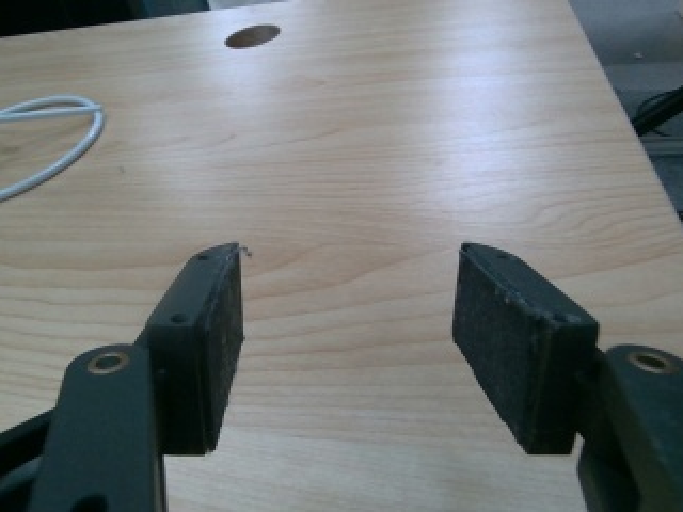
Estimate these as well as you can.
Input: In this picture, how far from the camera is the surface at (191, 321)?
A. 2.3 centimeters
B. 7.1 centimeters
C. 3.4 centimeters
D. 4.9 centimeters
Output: B. 7.1 centimeters
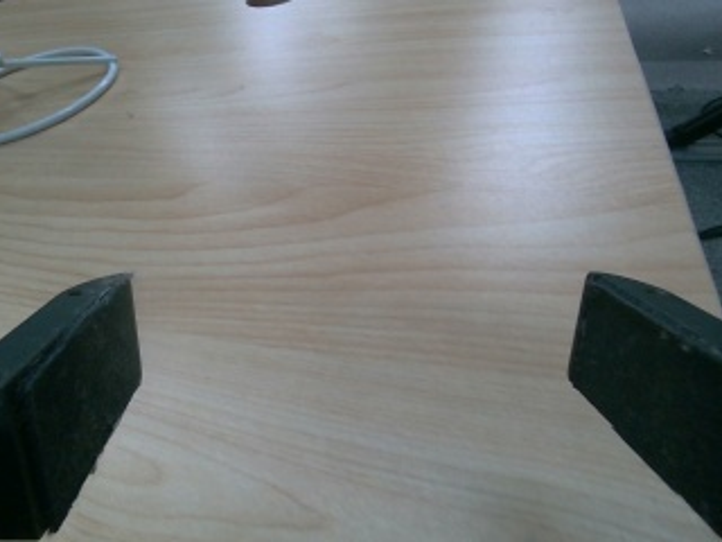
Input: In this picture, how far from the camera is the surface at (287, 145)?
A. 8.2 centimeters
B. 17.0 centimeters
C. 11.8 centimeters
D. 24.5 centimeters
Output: D. 24.5 centimeters
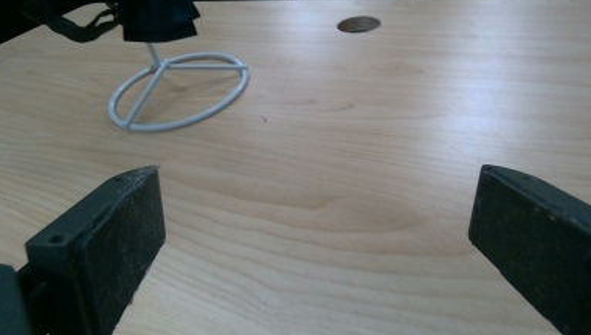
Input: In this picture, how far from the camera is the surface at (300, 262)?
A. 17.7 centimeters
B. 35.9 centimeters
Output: A. 17.7 centimeters
